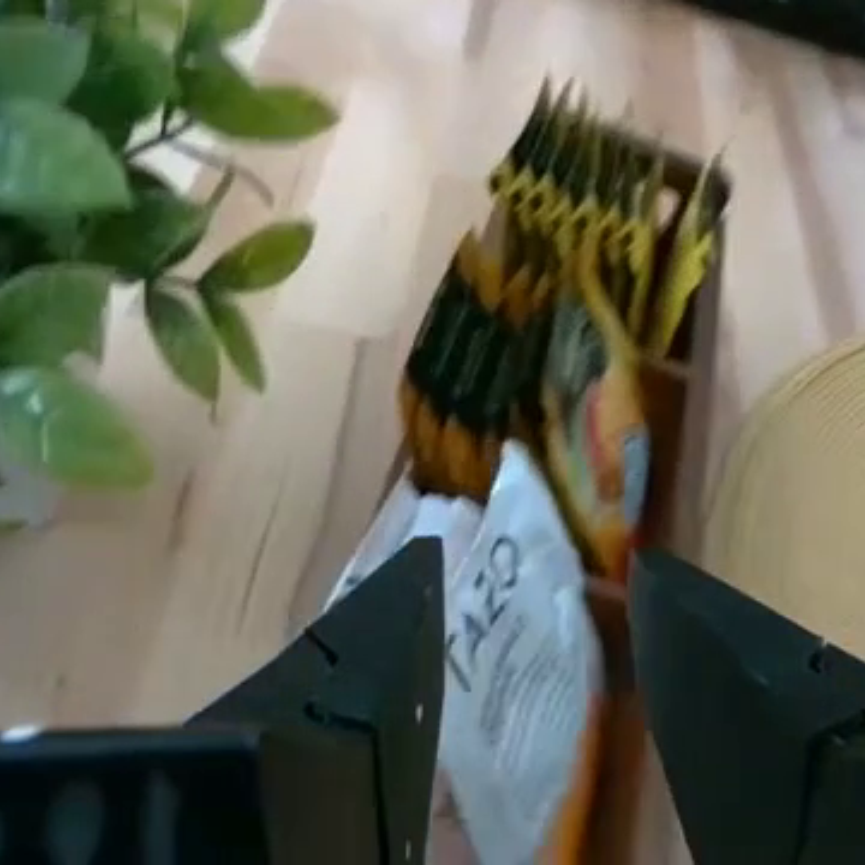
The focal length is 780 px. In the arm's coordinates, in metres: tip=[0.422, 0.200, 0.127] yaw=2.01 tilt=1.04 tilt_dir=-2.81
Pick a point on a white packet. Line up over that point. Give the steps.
White packet: at (522, 640)
Going straight down, the gripper lands at: (490, 693)
Gap right in the image: about 0.006 m
Gap up in the image: about 0.011 m
Image right, in the arm's axes = (cos(yaw), sin(yaw)) = (cos(2.01), sin(2.01)) = (-0.425, 0.905)
Image up, in the arm's axes = (-sin(yaw), cos(yaw)) = (-0.905, -0.425)
Move = gap right * image right + gap up * image up = 0.006 * (-0.425, 0.905) + 0.011 * (-0.905, -0.425) = (-0.013, 0.001) m
Target = tip + move = (0.422, 0.200) + (-0.013, 0.001) = (0.409, 0.201) m
Distance to move = sqrt((-0.013)^2 + 0.001^2) = 0.013 m
Already lined up (within 0.02 m)? 0.013 < 0.02, so yes
